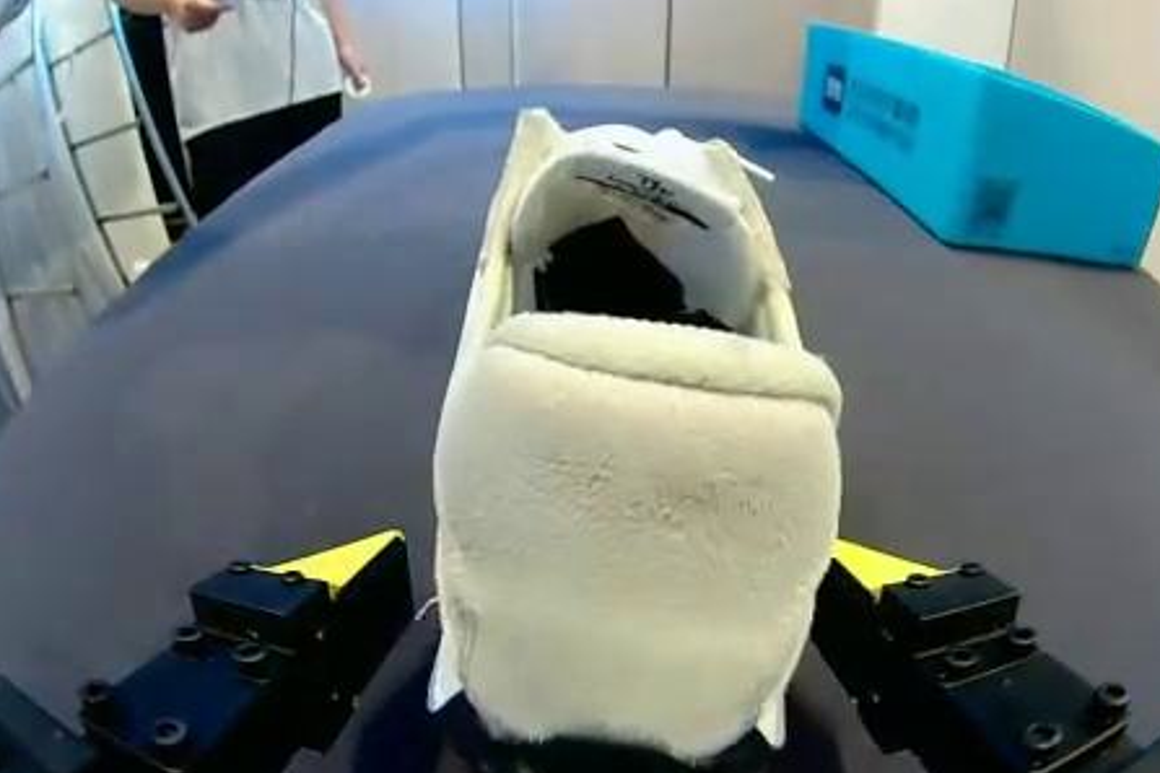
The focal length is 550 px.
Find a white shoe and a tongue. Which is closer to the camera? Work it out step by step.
White shoe: pixel (707, 457), depth ≈ 6.1 cm
Tongue: pixel (608, 172), depth ≈ 11.3 cm
Comparison: 6.1 < 11.3
Answer: white shoe
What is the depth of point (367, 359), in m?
0.241
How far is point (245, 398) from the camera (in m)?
0.215
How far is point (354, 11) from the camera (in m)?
1.433
